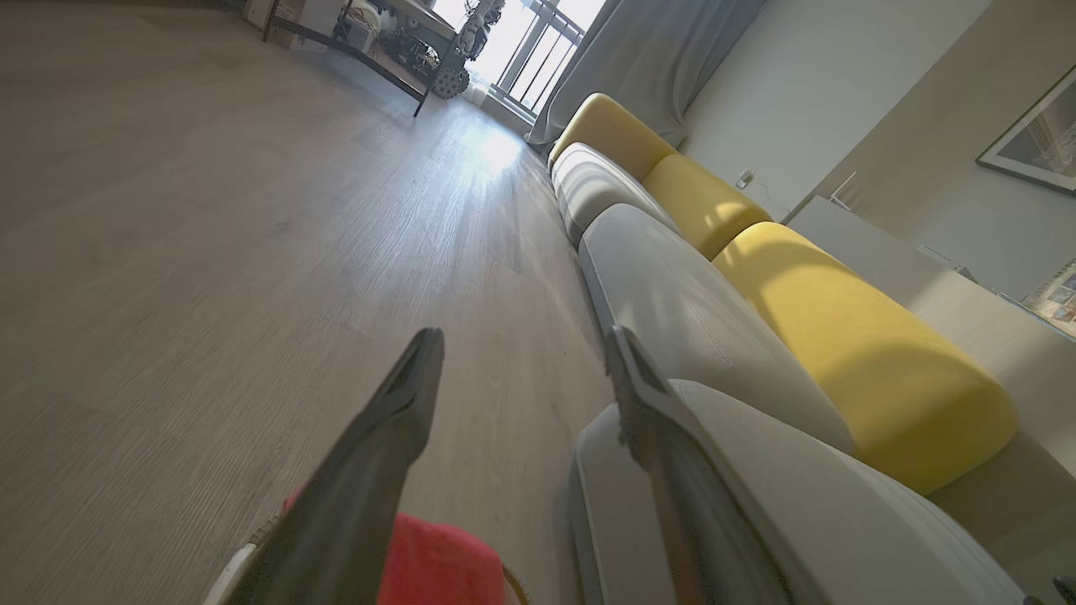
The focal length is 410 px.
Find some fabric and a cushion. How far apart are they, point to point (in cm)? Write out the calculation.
Fabric: at (928, 410), depth ≈ 96.3 cm
Cushion: at (595, 186), depth ≈ 194.4 cm
Offset in the image plane ≈ 103.3 cm
Depth offset = 194.4 − 96.3 = 98.1 cm
Distance = √(offset in the image plane² + depth offset²) = √(103.3² + 98.1²) = 142.5 cm
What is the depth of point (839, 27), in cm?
242.2
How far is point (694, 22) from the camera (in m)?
3.222
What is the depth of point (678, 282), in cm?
115.9
